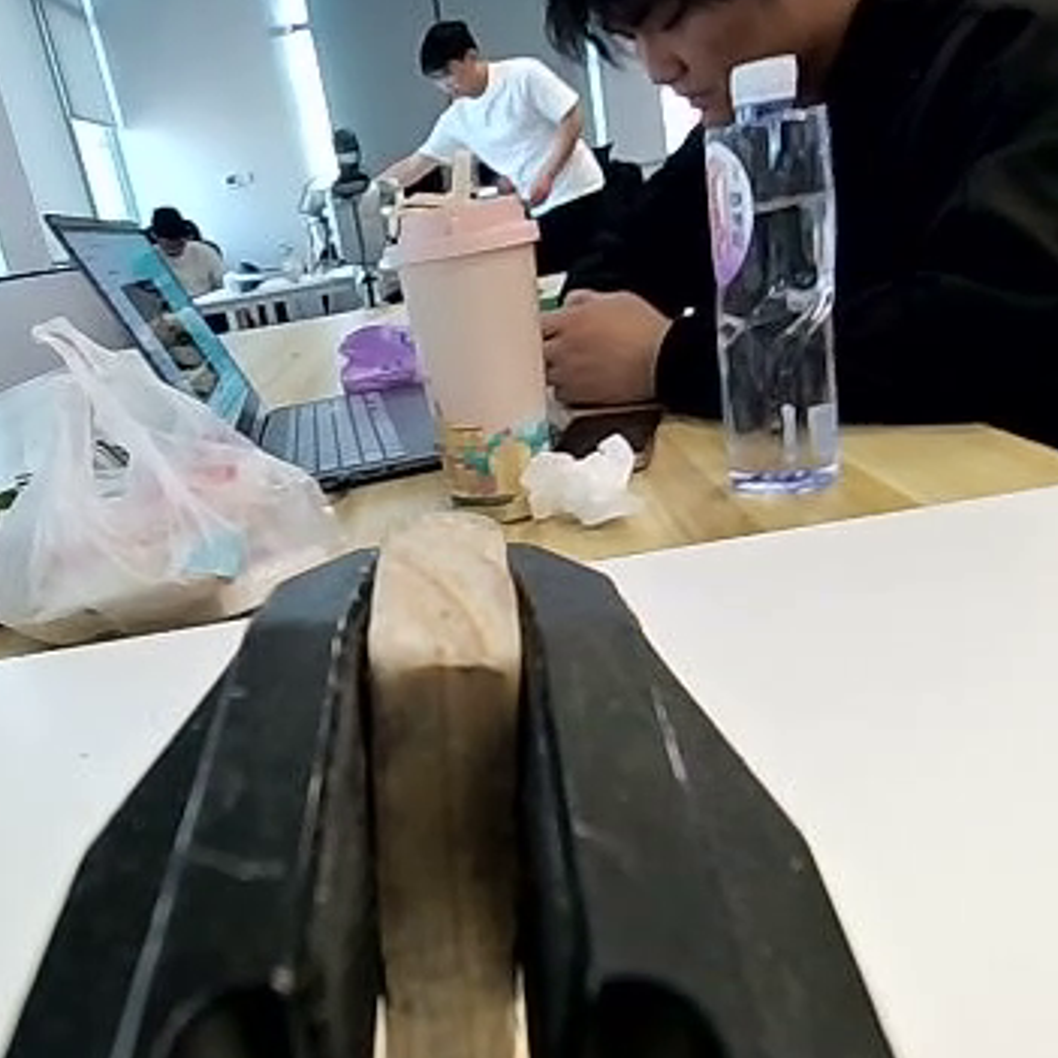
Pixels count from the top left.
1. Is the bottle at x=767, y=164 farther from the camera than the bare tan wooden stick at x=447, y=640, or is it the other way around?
That's the bottle.
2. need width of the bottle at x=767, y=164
Best guess: 0.057 meters.
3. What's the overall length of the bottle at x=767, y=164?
Around 0.220 meters long.
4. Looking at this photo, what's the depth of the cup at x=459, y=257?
About 0.515 meters.
